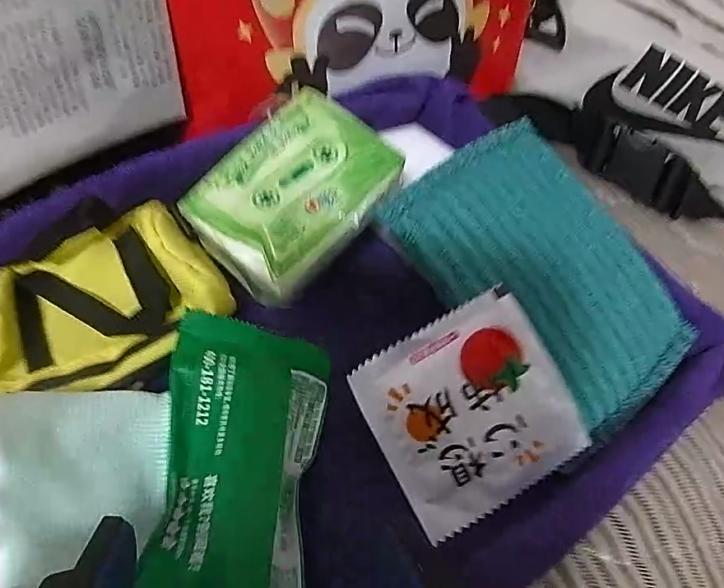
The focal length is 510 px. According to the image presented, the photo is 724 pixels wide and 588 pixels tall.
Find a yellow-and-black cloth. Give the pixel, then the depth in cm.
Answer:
(94,305), 17.2 cm

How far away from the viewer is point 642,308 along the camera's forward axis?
177 millimetres

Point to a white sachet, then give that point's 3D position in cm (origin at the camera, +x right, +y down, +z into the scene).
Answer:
[464, 404], at (3.3, 3.4, 15.6)

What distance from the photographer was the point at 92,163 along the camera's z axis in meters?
0.202

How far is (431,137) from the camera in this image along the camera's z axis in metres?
0.243

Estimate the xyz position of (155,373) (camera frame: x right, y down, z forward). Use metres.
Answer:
(-0.070, 0.026, 0.158)

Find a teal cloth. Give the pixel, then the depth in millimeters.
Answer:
[538,264], 176 millimeters

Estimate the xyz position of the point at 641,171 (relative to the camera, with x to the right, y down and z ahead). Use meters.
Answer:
(0.190, -0.090, 0.298)

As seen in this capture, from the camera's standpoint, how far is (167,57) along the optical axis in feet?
0.645

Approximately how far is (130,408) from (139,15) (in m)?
0.162

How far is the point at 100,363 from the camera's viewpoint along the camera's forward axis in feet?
0.512

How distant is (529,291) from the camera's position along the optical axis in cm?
17.2

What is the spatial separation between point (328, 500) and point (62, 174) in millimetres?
178

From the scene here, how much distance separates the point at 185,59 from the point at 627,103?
27.9cm

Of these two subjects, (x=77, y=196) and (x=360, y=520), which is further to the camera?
(x=77, y=196)

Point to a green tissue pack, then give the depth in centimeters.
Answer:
(291, 198), 18.1 centimeters

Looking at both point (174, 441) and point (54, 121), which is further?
point (54, 121)

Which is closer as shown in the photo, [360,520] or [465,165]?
[360,520]

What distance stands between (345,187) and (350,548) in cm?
12.7

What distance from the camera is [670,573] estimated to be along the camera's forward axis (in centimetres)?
14.9

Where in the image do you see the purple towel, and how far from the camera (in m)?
(349, 568), 0.136 m

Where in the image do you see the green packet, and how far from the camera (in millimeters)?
[234, 511], 127 millimeters

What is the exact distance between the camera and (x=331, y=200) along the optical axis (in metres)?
0.187
